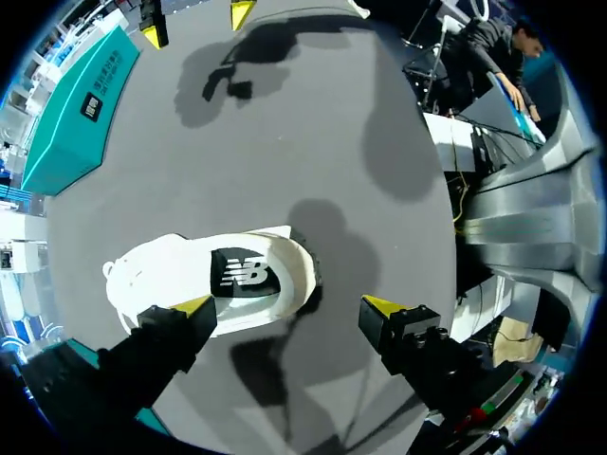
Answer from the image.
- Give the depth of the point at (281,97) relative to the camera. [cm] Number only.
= 25.4
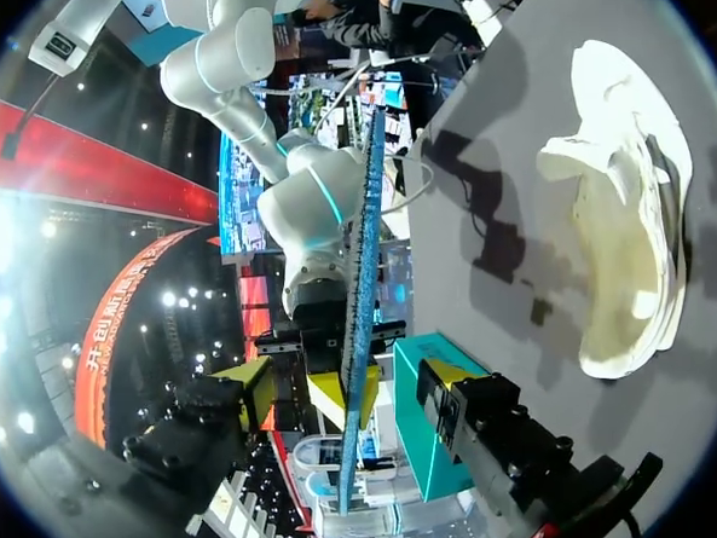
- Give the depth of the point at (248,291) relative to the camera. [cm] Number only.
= 568.0
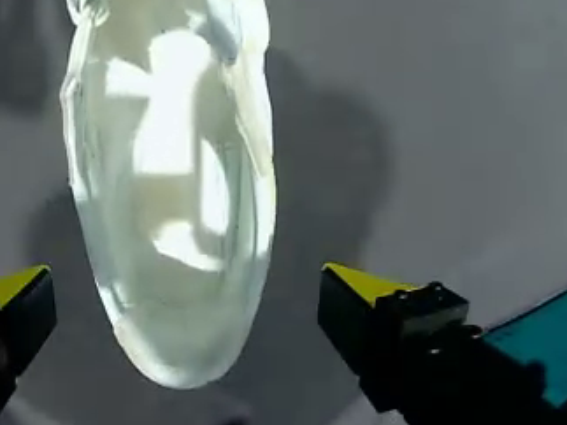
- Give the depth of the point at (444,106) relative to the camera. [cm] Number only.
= 26.6
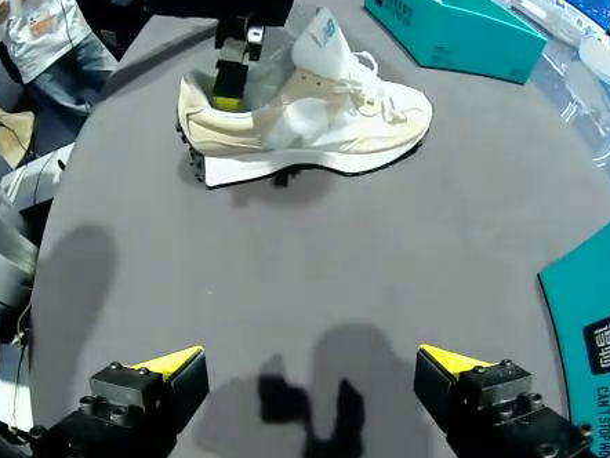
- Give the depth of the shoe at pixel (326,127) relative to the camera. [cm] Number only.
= 27.3
